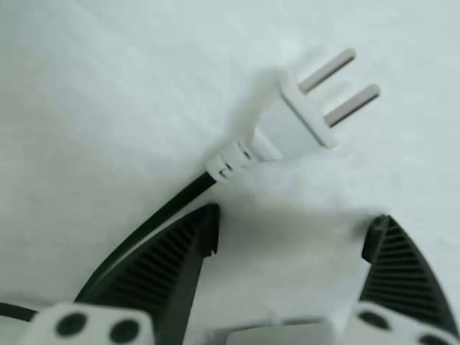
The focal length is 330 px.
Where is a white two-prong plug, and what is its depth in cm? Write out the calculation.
Location: (291, 126)
Edge pixels: (277, 84), (301, 154)
Apparent size = sqrt((301 - 277)^2 + (154 - 84)^2) = 74 px
Physical size: about 2.1 cm
Distance from the camera = focal length * physical size / apparent size = 330 * 2.1 / 74 = 9.4 cm
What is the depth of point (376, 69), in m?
0.091
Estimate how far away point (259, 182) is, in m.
0.111
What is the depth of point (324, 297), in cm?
13.7
